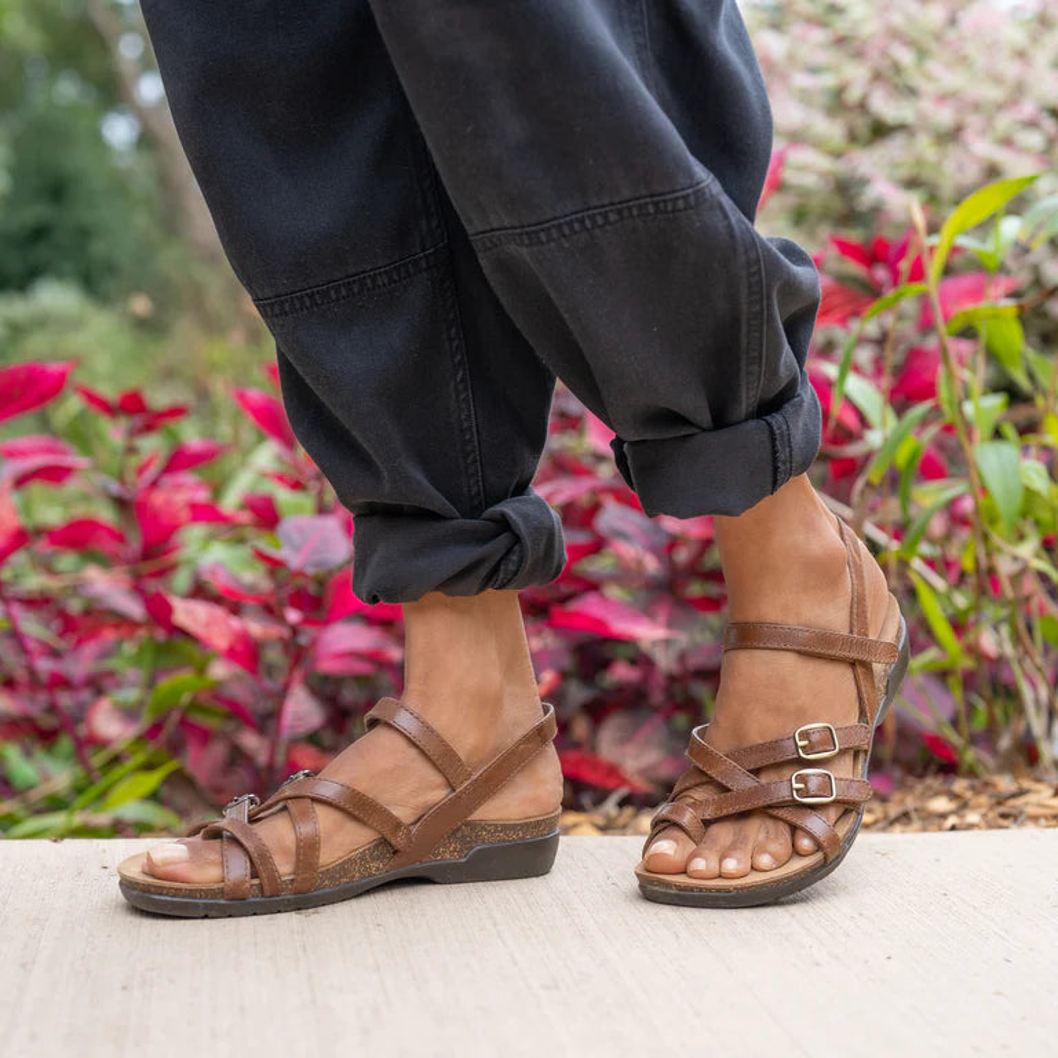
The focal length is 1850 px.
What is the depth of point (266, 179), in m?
1.027
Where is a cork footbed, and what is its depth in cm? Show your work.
Pixel: (353, 861)
Edge pixels: (126, 886), (555, 828)
Apparent size = sqrt((555 - 126)^2 + (886 - 828)^2) = 433 px
Actual size ≈ 25.0 cm
Distance from the camera = focal length * actual size / apparent size = 1850 * 25.0 / 433 = 106.8 cm
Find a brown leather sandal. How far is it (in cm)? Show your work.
Pixel: (375, 860)
Edge pixels: (123, 893), (557, 814)
Apparent size = sqrt((557 - 123)^2 + (893 - 814)^2) = 441 px
Actual size ≈ 25.5 cm
Distance from the camera = focal length * actual size / apparent size = 1850 * 25.5 / 441 = 107.0 cm
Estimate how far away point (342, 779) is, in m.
1.065
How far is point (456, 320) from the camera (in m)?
1.063
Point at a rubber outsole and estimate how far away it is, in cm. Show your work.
Pixel: (429, 872)
Edge pixels: (139, 909), (557, 852)
Apparent size = sqrt((557 - 139)^2 + (909 - 852)^2) = 422 px
Actual size ≈ 25.0 cm
Distance from the camera = focal length * actual size / apparent size = 1850 * 25.0 / 422 = 109.6 cm
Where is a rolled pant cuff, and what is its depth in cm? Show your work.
Pixel: (458, 550)
Edge pixels: (353, 564), (559, 539)
Apparent size = sqrt((559 - 353)^2 + (564 - 539)^2) = 208 px
Actual size ≈ 12.0 cm
Distance from the camera = focal length * actual size / apparent size = 1850 * 12.0 / 208 = 106.7 cm
